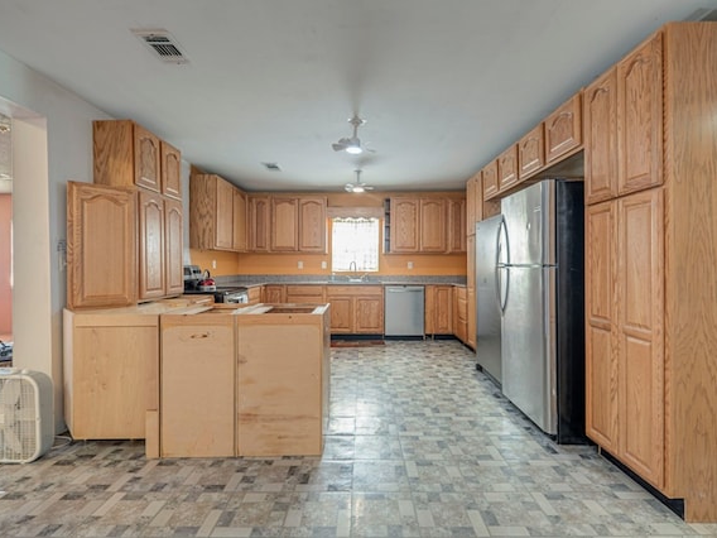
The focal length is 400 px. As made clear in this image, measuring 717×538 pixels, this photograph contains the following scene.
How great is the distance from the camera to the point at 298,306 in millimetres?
2875

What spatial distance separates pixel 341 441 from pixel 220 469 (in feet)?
2.48

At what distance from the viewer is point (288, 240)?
20.8 ft

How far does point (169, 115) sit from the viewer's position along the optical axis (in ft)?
10.8

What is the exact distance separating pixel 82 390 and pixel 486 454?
2.56 metres

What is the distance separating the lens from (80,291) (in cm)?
274

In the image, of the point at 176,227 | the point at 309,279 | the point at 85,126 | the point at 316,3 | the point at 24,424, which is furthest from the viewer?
the point at 309,279

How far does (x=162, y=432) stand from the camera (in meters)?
2.40

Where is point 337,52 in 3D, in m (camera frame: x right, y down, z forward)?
(-0.12, -1.24, 2.29)

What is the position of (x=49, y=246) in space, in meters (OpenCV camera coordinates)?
(-2.03, -0.14, 2.63)

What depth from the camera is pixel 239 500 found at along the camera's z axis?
1935 millimetres

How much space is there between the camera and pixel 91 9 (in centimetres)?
190

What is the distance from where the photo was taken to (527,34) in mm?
2127

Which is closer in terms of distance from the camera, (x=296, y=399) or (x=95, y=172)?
(x=296, y=399)

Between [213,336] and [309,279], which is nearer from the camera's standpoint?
[213,336]

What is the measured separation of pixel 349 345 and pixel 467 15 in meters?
4.49

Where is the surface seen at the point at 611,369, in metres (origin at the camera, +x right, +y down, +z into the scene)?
(1.40, 0.56, 2.22)

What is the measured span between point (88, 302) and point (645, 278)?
3.38 metres

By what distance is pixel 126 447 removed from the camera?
253 cm

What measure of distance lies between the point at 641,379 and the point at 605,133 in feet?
4.41

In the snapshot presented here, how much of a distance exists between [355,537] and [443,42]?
2.47 meters

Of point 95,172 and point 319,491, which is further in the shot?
point 95,172

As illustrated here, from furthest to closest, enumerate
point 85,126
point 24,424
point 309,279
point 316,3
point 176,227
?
point 309,279
point 176,227
point 85,126
point 24,424
point 316,3
